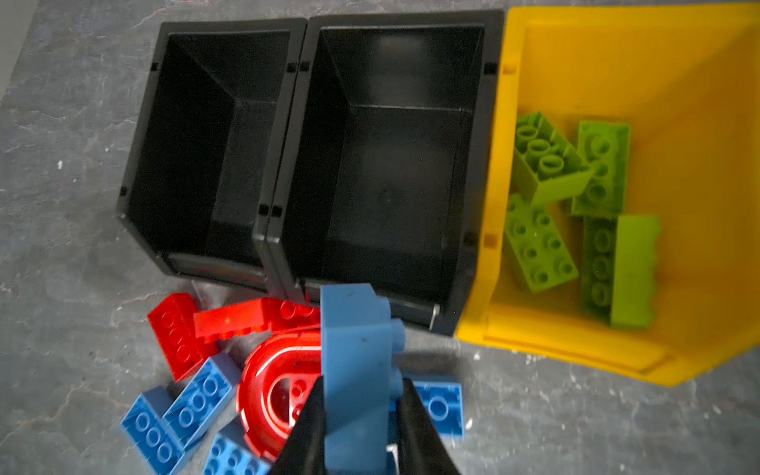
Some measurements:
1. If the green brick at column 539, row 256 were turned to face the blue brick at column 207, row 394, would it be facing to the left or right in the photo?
Left
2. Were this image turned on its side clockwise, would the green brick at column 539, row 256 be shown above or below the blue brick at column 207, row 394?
Below
